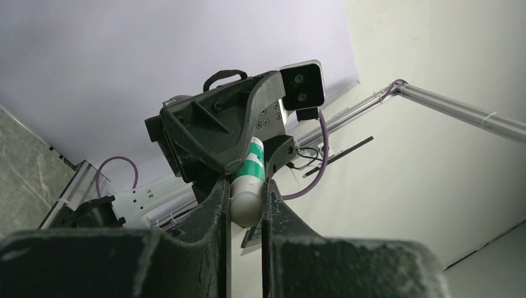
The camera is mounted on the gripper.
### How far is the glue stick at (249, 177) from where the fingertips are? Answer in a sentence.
The glue stick at (249, 177) sits 1.7 cm from the gripper's fingertips.

